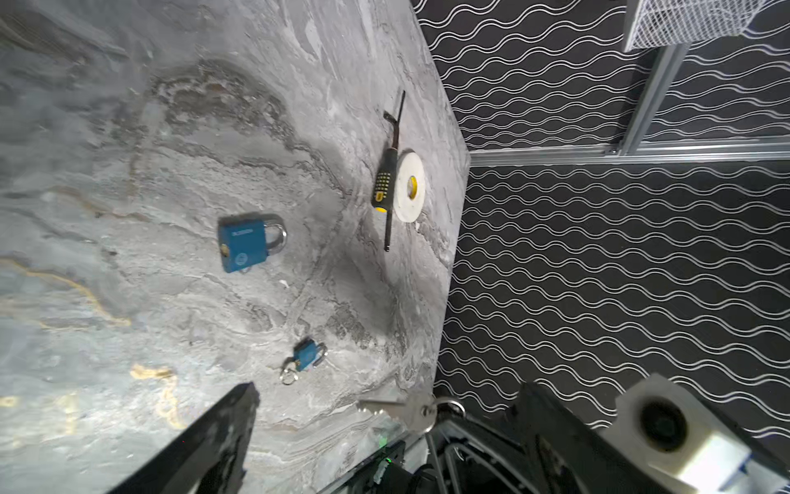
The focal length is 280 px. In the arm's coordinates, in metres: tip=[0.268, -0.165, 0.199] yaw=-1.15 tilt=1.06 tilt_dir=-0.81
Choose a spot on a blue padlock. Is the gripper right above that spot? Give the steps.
Blue padlock: pixel (245, 249)
Going straight down, the gripper lands at: (143, 286)
Offset right in the picture ≈ 0.065 m
Offset up in the picture ≈ 0.013 m
Picture right, in the arm's axes = (cos(yaw), sin(yaw)) = (cos(-1.15), sin(-1.15)) = (0.408, -0.913)
Picture up, in the arm's axes = (-sin(yaw), cos(yaw)) = (0.913, 0.408)
Move = offset right × picture right + offset up × picture up = 0.065 × (0.408, -0.913) + 0.013 × (0.913, 0.408) = (0.038, -0.054) m
Target = tip + move = (0.268, -0.165) + (0.038, -0.054) = (0.306, -0.219) m
Distance to move = √(0.038² + (-0.054)²) = 0.066 m
Lined up (within 0.02 m)? 0.066 ≥ 0.02, so no
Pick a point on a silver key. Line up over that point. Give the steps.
Silver key: pixel (415, 412)
Going straight down, the gripper lands at: (143, 286)
Offset right in the picture ≈ 0.041 m
Offset up in the picture ≈ -0.041 m
Picture right, in the arm's axes = (cos(yaw), sin(yaw)) = (cos(-1.15), sin(-1.15)) = (0.408, -0.913)
Picture up, in the arm's axes = (-sin(yaw), cos(yaw)) = (0.913, 0.408)
Move = offset right × picture right + offset up × picture up = 0.041 × (0.408, -0.913) + (-0.041) × (0.913, 0.408) = (-0.021, -0.054) m
Target = tip + move = (0.268, -0.165) + (-0.021, -0.054) = (0.247, -0.219) m
Distance to move = √((-0.021)² + (-0.054)²) = 0.058 m
Already lined up (within 0.02 m)? 0.058 ≥ 0.02, so no
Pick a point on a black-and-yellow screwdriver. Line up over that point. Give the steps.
Black-and-yellow screwdriver: pixel (385, 177)
Going straight down, the gripper lands at: (143, 286)
Offset right in the picture ≈ 0.289 m
Offset up in the picture ≈ 0.071 m
Picture right, in the arm's axes = (cos(yaw), sin(yaw)) = (cos(-1.15), sin(-1.15)) = (0.408, -0.913)
Picture up, in the arm's axes = (-sin(yaw), cos(yaw)) = (0.913, 0.408)
Move = offset right × picture right + offset up × picture up = 0.289 × (0.408, -0.913) + 0.071 × (0.913, 0.408) = (0.183, -0.235) m
Target = tip + move = (0.268, -0.165) + (0.183, -0.235) = (0.451, -0.400) m
Distance to move = √(0.183² + (-0.235)²) = 0.298 m
Already lined up (within 0.02 m)? 0.298 ≥ 0.02, so no
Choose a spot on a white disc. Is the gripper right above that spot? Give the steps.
White disc: pixel (410, 182)
Going straight down, the gripper lands at: (143, 286)
Offset right in the picture ≈ 0.401 m
Offset up in the picture ≈ 0.064 m
Picture right, in the arm's axes = (cos(yaw), sin(yaw)) = (cos(-1.15), sin(-1.15)) = (0.408, -0.913)
Picture up, in the arm's axes = (-sin(yaw), cos(yaw)) = (0.913, 0.408)
Move = offset right × picture right + offset up × picture up = 0.401 × (0.408, -0.913) + 0.064 × (0.913, 0.408) = (0.222, -0.340) m
Target = tip + move = (0.268, -0.165) + (0.222, -0.340) = (0.490, -0.505) m
Distance to move = √(0.222² + (-0.340)²) = 0.406 m
Lined up (within 0.02 m)? 0.406 ≥ 0.02, so no
